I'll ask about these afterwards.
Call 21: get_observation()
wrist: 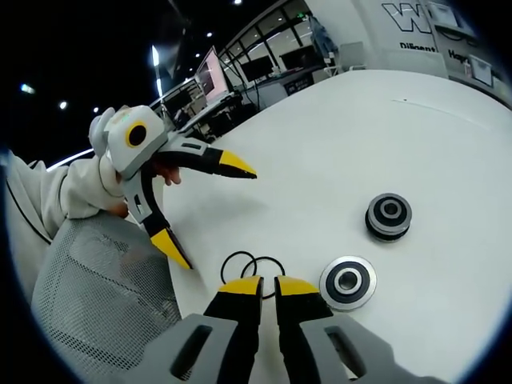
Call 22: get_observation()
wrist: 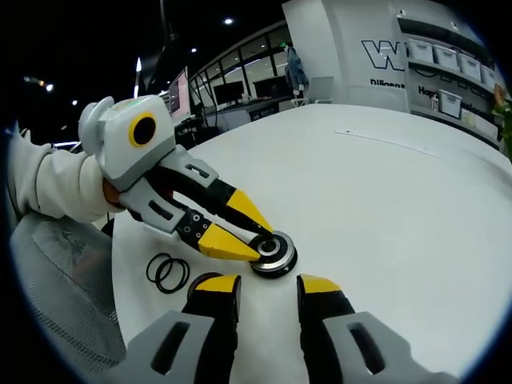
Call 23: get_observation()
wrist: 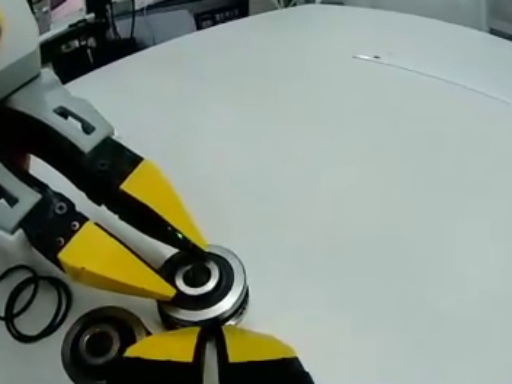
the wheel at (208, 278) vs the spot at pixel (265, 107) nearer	the wheel at (208, 278)
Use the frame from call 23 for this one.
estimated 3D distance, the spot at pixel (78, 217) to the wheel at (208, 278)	6.1 centimeters
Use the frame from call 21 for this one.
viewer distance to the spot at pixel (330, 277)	10.3 centimeters
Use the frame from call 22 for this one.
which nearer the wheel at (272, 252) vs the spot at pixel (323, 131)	the wheel at (272, 252)
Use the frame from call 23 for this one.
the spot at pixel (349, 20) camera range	66.7 centimeters
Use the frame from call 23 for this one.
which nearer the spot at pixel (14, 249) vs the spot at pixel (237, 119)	the spot at pixel (14, 249)
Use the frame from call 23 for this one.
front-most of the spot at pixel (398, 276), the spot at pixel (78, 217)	the spot at pixel (78, 217)
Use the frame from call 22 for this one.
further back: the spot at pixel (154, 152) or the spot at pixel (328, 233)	the spot at pixel (328, 233)
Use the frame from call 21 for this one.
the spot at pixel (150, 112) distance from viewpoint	13.5 centimeters
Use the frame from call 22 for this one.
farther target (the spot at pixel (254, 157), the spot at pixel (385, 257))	the spot at pixel (254, 157)
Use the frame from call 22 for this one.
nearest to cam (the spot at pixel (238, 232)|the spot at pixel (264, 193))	the spot at pixel (238, 232)
